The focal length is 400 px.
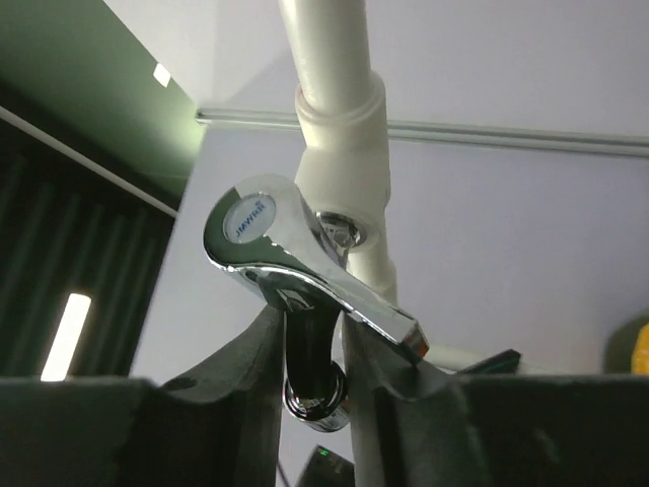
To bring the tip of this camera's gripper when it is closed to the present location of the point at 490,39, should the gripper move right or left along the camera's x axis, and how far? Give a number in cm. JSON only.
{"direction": "right", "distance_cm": 23.8}

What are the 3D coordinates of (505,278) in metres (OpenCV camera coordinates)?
(0.325, 0.060, 0.701)

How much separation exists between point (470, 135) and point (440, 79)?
14.9cm

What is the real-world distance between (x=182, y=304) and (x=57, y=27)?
0.943 metres

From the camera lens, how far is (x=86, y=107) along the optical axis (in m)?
1.510

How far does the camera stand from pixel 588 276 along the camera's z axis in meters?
0.672

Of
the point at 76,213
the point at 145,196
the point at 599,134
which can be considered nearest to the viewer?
the point at 599,134

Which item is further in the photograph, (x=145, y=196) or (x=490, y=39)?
(x=145, y=196)

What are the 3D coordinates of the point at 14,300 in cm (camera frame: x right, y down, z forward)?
(-135.7, 24.8, 172.6)

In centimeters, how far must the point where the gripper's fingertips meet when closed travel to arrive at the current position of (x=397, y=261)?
62.2

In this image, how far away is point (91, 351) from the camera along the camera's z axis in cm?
207.9

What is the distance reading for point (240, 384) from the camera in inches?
2.72

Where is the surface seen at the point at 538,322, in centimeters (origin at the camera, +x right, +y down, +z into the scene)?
(37.0, 13.3, 67.2)

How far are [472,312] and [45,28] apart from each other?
4.605 feet

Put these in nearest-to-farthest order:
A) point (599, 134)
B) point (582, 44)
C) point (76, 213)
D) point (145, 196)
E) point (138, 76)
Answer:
point (582, 44), point (599, 134), point (138, 76), point (76, 213), point (145, 196)

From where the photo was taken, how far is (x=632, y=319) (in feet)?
1.908

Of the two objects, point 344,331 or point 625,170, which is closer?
point 344,331

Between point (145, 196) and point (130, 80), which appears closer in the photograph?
point (130, 80)

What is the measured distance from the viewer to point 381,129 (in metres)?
0.152

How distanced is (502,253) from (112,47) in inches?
48.42

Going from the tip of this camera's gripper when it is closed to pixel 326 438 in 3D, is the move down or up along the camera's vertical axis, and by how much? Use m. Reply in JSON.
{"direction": "down", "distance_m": 0.306}

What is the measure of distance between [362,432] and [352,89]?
0.104 meters

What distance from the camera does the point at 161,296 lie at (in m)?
0.881

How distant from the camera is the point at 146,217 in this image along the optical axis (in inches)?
91.74

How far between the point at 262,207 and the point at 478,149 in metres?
0.761

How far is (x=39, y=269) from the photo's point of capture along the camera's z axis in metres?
1.810

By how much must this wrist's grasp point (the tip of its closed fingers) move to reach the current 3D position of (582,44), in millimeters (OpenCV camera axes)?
(350, -289, 377)
